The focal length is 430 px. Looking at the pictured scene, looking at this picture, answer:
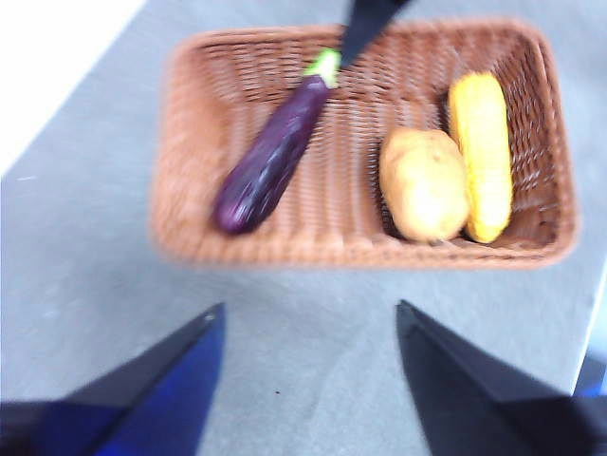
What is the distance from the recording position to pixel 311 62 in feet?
1.24

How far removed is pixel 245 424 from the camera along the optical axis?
7.1cm

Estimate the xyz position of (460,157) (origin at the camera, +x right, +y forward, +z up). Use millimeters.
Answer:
(120, 345, 57)

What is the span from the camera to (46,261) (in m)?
0.56

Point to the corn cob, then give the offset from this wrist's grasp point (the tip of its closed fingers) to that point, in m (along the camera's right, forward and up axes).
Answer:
(481,153), offset (0.136, 0.211, 0.087)

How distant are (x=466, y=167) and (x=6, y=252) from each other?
59.2cm

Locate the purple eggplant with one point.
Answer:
[270, 157]

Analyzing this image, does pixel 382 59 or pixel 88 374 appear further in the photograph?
pixel 88 374

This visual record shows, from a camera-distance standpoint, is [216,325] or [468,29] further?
[468,29]

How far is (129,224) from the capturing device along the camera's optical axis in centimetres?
56.4

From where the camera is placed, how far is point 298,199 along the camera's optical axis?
418 mm

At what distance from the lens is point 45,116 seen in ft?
2.23

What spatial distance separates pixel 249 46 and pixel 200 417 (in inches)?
14.74

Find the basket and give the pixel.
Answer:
[191,218]

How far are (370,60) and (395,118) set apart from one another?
0.204 feet

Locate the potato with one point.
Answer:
[424, 183]

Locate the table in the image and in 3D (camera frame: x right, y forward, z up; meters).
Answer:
(86, 286), at (-0.278, 0.537, -0.071)

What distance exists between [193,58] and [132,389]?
0.37m

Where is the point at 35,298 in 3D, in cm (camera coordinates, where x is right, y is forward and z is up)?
(-34.6, 54.4, -8.8)

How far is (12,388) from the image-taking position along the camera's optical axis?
0.50 meters

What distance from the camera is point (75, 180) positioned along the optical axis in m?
0.62

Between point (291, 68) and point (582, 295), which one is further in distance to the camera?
point (582, 295)
